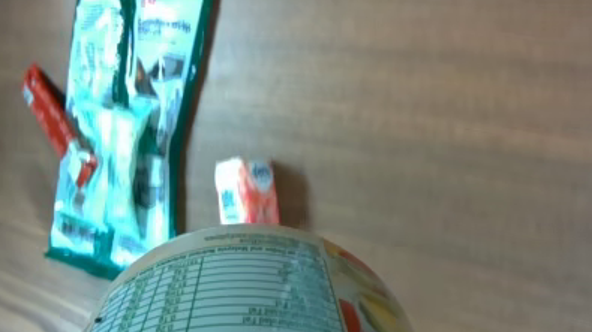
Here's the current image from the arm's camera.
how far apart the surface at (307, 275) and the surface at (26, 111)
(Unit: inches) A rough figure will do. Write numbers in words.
Nineteen inches
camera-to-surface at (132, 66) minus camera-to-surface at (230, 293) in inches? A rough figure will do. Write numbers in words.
Thirteen inches
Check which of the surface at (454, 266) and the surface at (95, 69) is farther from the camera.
The surface at (95, 69)
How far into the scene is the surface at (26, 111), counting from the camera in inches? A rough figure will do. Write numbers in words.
Eighteen inches
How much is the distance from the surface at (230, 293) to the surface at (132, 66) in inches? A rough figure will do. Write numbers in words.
Fifteen inches
